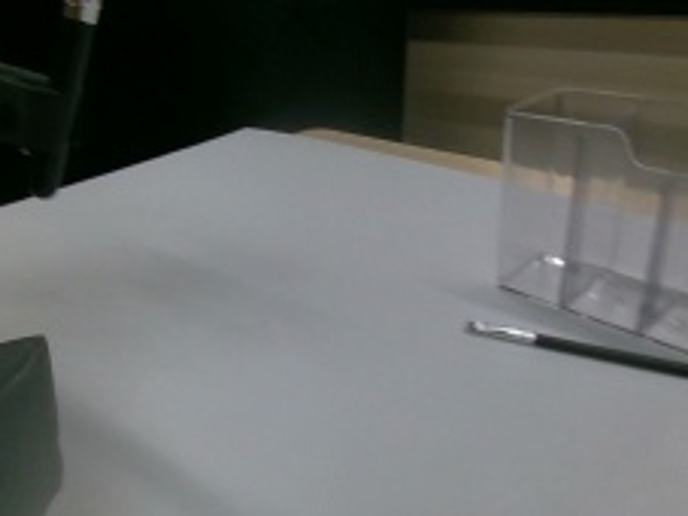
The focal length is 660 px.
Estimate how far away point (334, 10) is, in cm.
140.2
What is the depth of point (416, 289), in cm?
38.3
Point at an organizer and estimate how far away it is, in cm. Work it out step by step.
Position in the image: (647, 247)
Endpoints: (642, 333), (670, 101)
Size in pixels = sqrt((670 - 642)**2 + (333 - 101)**2) = 234 px
Real size ~ 11.7 cm
Depth = focal length * real size / size in pixels = 660 * 11.7 / 234 = 33.0 cm
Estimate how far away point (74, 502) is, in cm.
25.7
